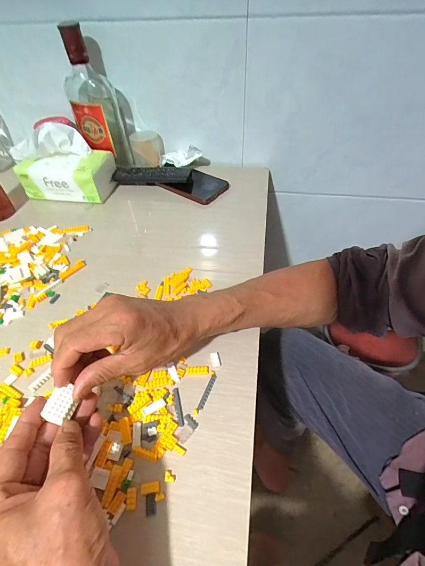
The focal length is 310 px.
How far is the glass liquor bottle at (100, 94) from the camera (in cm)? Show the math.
Edges: (69, 21), (118, 167)
True size ≈ 28.0 cm
Apparent size = √((118 − 69)² + (167 − 21)²) = 154 px
Depth = focal length × true size ÷ apparent size = 310 × 28.0 ÷ 154 = 56.4 cm
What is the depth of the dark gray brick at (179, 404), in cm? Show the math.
Edges: (174, 387), (181, 427)
True size ≈ 4.1 cm
Apparent size = √((181 − 174)² + (427 − 387)²) = 41 px
Depth = focal length × true size ÷ apparent size = 310 × 4.1 ÷ 41 = 31.0 cm
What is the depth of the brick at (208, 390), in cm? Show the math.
Edges: (215, 373), (198, 411)
True size ≈ 4.4 cm
Apparent size = √((215 − 198)² + (411 − 373)²) = 42 px
Depth = focal length × true size ÷ apparent size = 310 × 4.4 ÷ 42 = 32.5 cm
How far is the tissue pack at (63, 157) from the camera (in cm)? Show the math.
Edges: (13, 167), (116, 167)
True size ≈ 18.8 cm
Apparent size = 116 − 13 = 103 px
Depth = focal length × true size ÷ apparent size = 310 × 18.8 ÷ 103 = 56.6 cm
